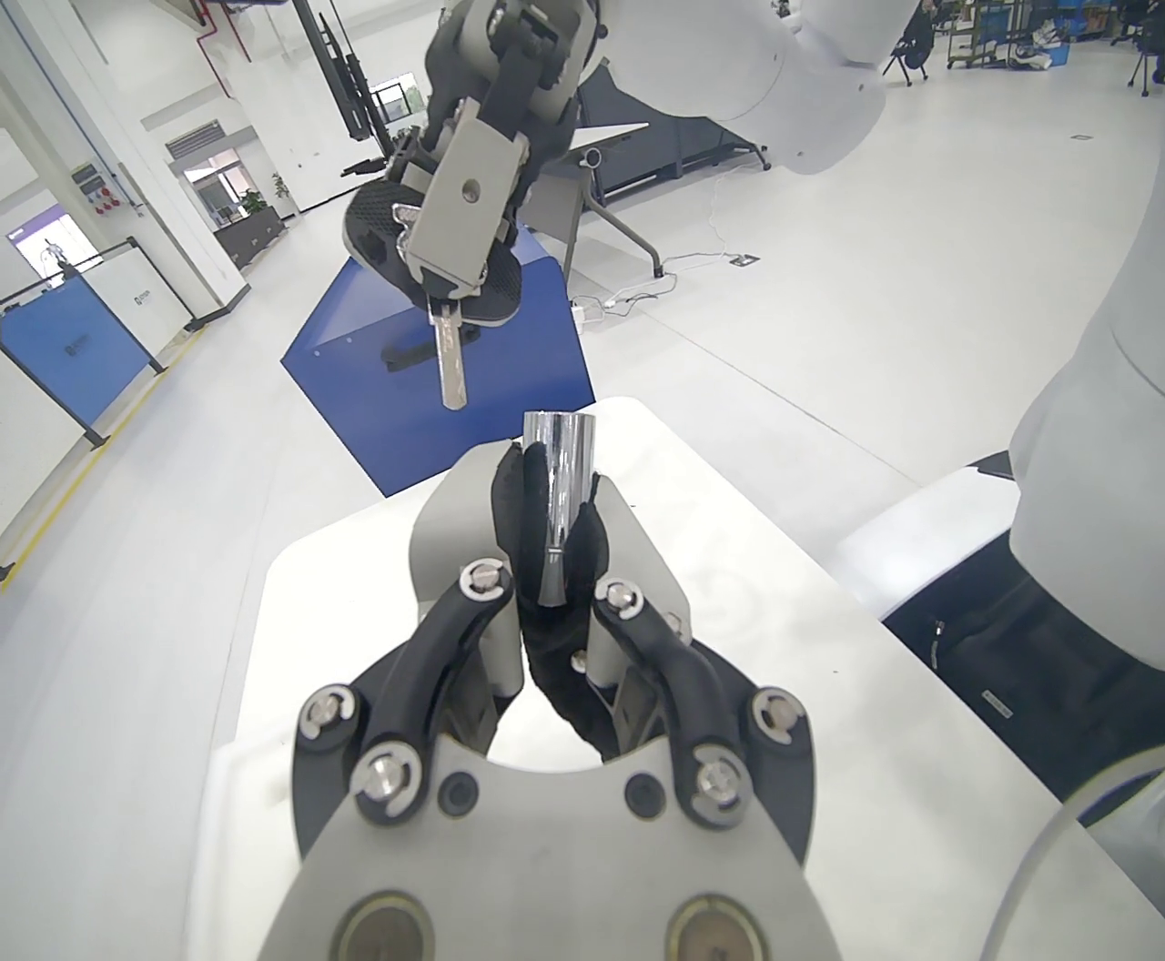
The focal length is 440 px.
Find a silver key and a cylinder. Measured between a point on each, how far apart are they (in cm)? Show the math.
Silver key: pixel (442, 315), depth ≈ 13.3 cm
Cylinder: pixel (560, 439), depth ≈ 11.8 cm
Gap in the image plane ≈ 5.3 cm
Depth gap = 13.3 - 11.8 = 1.5 cm
Total distance = √(gap in the image plane² + depth gap²) = √(5.3² + 1.5²) = 5.5 cm
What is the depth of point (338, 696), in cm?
7.3
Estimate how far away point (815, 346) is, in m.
1.656
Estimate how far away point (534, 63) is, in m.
0.116
